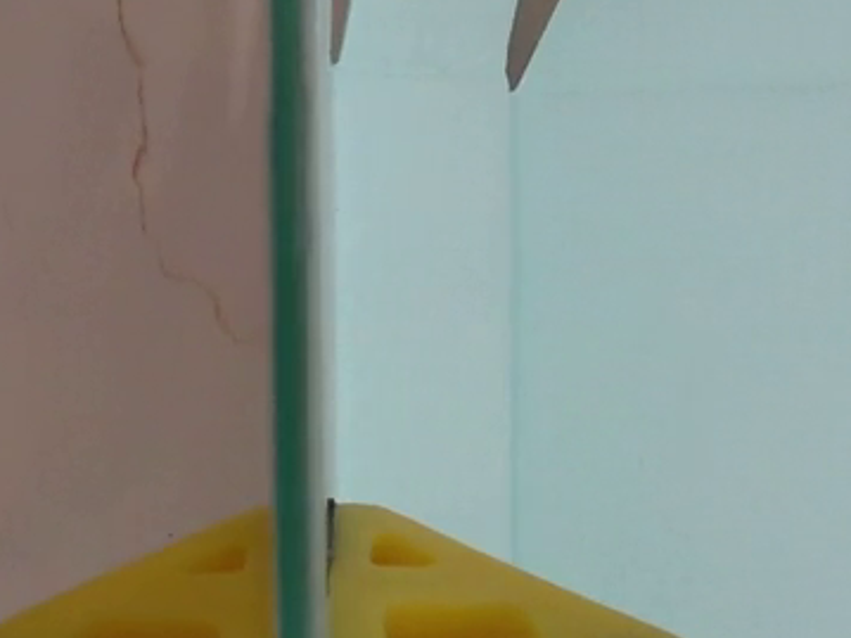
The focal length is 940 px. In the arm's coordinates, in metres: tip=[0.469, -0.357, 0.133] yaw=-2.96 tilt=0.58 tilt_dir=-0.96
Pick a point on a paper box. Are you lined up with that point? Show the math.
Paper box: pixel (724, 262)
Going straight down, the gripper lands at: (445, 414)
Offset right in the image: about 0.055 m
Offset up in the image: about 0.030 m
Image right, in the arm's axes = (cos(yaw), sin(yaw)) = (cos(-2.96), sin(-2.96)) = (-0.984, -0.181)
Image up, in the arm's axes = (-sin(yaw), cos(yaw)) = (0.181, -0.984)
Move = offset right * image right + offset up * image up = 0.055 * (-0.984, -0.181) + 0.030 * (0.181, -0.984) = (-0.049, -0.039) m
New position = tip + move = (0.469, -0.357) + (-0.049, -0.039) = (0.420, -0.396) m
Length of the move = sqrt((-0.049)^2 + (-0.039)^2) = 0.063 m
Lined up (within 0.02 m)? 0.063 >= 0.02, so no
